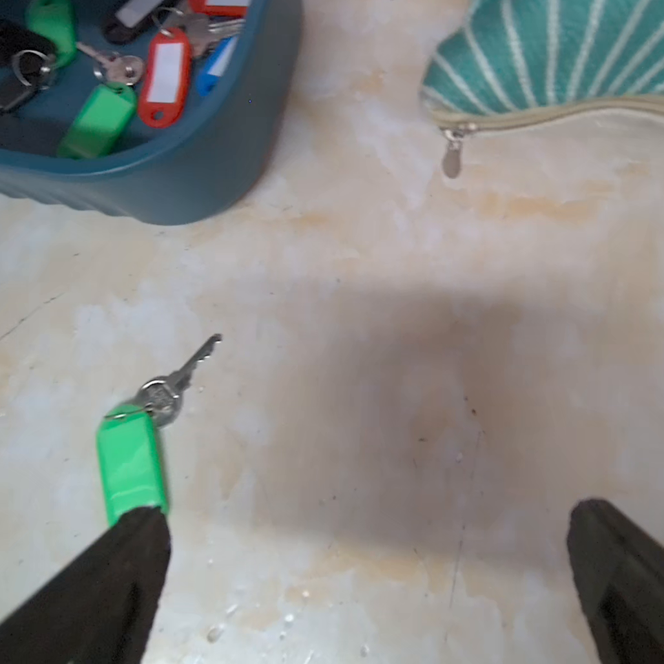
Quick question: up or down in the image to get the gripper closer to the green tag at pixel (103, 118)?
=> up
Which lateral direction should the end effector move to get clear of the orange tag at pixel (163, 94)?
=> right
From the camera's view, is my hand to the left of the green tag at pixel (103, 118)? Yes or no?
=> no
